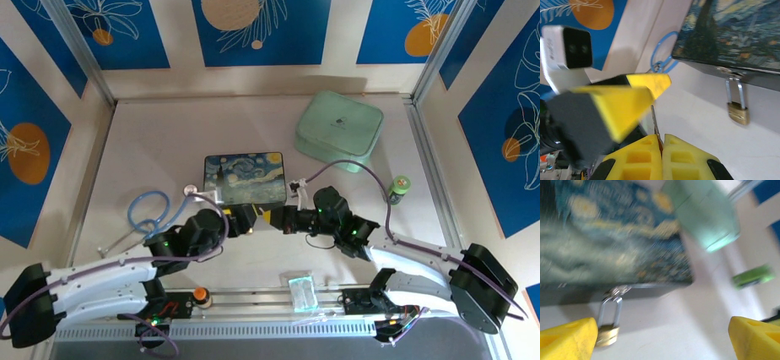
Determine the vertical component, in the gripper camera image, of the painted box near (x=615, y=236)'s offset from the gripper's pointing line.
3.0 cm up
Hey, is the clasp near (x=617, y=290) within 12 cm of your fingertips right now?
Yes
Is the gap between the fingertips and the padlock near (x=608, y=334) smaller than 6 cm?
No
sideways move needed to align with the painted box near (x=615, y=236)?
5.6 cm left
